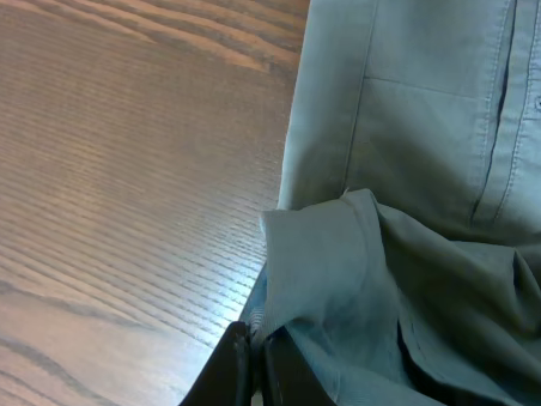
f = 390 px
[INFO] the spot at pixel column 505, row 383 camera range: 23.6 centimeters
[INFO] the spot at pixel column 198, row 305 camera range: 25.3 centimeters
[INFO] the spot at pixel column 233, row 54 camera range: 23.8 centimeters
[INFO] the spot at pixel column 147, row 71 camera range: 24.6 centimeters
